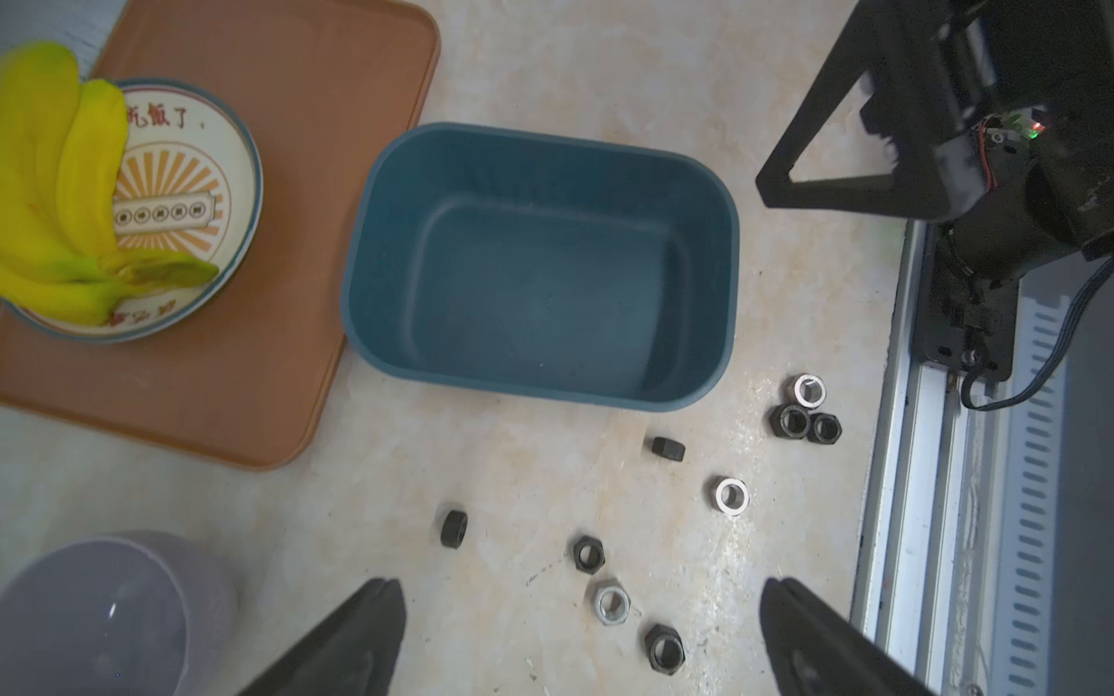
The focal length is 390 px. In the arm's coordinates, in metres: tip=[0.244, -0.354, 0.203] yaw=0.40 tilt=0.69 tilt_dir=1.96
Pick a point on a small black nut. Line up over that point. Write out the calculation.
Small black nut: pixel (791, 421)
Going straight down, the gripper lands at: (567, 505)
Offset right in the image ≈ 0.168 m
Offset up in the image ≈ 0.056 m
Image right, in the arm's axes = (cos(yaw), sin(yaw)) = (cos(0.40), sin(0.40)) = (0.921, 0.389)
Image up, in the arm's axes = (-sin(yaw), cos(yaw)) = (-0.389, 0.921)
Move = offset right × image right + offset up × image up = 0.168 × (0.921, 0.389) + 0.056 × (-0.389, 0.921) = (0.133, 0.117) m
Goal = tip + move = (0.244, -0.354) + (0.133, 0.117) = (0.377, -0.237) m
Length of the move = √(0.133² + 0.117²) = 0.177 m
Lined up before the move (within 0.02 m)? 0.177 ≥ 0.02, so no
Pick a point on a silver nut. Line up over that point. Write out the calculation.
Silver nut: pixel (612, 602)
Going straight down, the gripper lands at: (567, 505)
Offset right in the image ≈ 0.031 m
Offset up in the image ≈ -0.060 m
Image right, in the arm's axes = (cos(yaw), sin(yaw)) = (cos(0.40), sin(0.40)) = (0.921, 0.389)
Image up, in the arm's axes = (-sin(yaw), cos(yaw)) = (-0.389, 0.921)
Move = offset right × image right + offset up × image up = 0.031 × (0.921, 0.389) + (-0.060) × (-0.389, 0.921) = (0.052, -0.043) m
Goal = tip + move = (0.244, -0.354) + (0.052, -0.043) = (0.296, -0.397) m
Length of the move = √(0.052² + (-0.043)²) = 0.067 m
Lined up before the move (within 0.02 m)? 0.067 ≥ 0.02, so no
